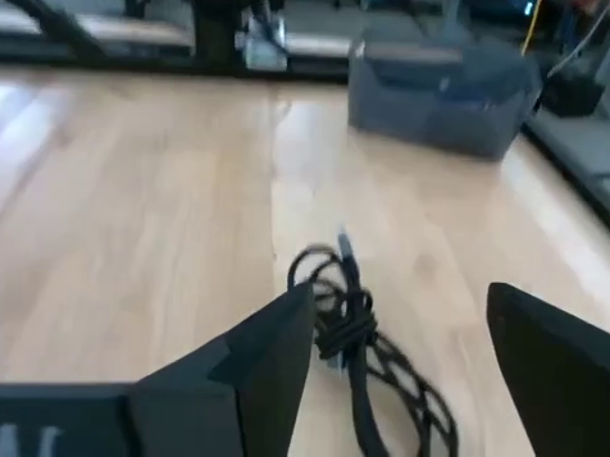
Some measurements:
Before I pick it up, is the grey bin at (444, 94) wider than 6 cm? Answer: yep
